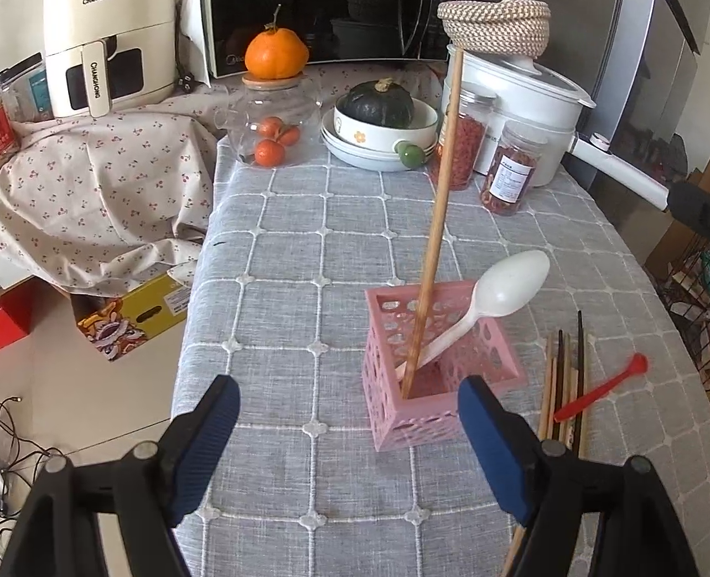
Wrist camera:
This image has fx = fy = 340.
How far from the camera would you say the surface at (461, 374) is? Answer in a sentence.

The distance from the camera to the surface at (461, 374) is 23.1 centimetres.

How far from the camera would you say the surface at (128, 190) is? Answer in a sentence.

The distance from the camera to the surface at (128, 190) is 43.3 centimetres.

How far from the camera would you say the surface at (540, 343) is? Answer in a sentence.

The distance from the camera to the surface at (540, 343) is 29.5 centimetres.

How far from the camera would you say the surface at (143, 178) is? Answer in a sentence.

The distance from the camera to the surface at (143, 178) is 43.6 centimetres.

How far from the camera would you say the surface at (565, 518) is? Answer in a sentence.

The distance from the camera to the surface at (565, 518) is 4.8 centimetres.

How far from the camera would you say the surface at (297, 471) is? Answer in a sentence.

The distance from the camera to the surface at (297, 471) is 20.9 centimetres.

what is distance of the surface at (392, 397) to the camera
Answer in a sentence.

The photo places the surface at (392, 397) at a depth of 15.2 centimetres.

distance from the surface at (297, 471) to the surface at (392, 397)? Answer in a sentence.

The direct distance between the surface at (297, 471) and the surface at (392, 397) works out to 11.1 centimetres.

